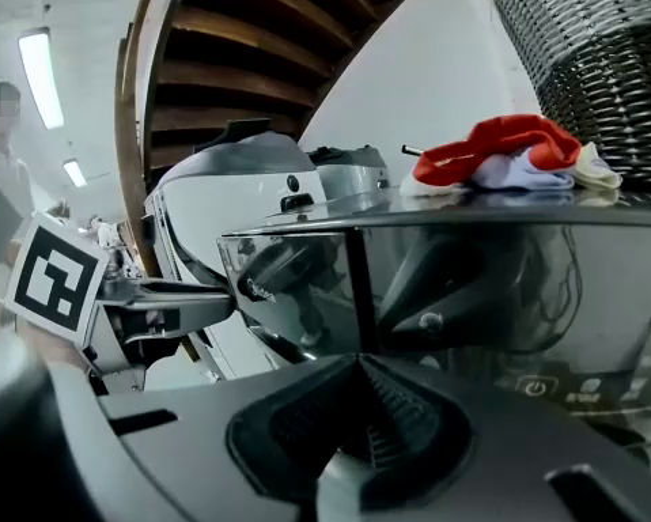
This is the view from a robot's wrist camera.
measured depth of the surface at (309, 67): 43.7 in.
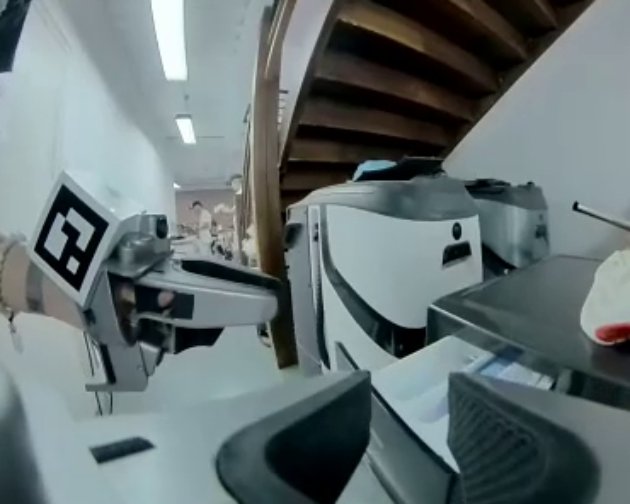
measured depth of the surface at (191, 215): 198.9 in.
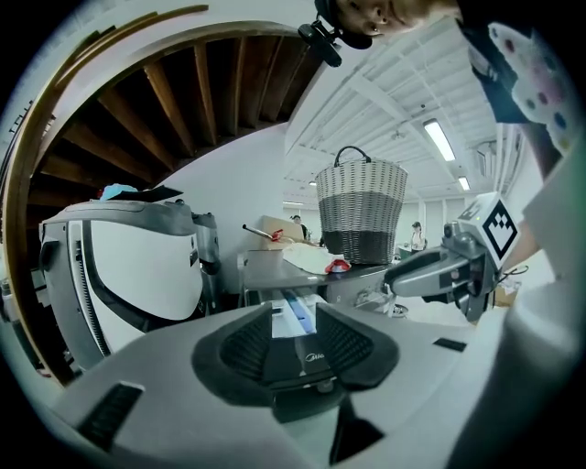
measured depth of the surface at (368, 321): 2.7 in.
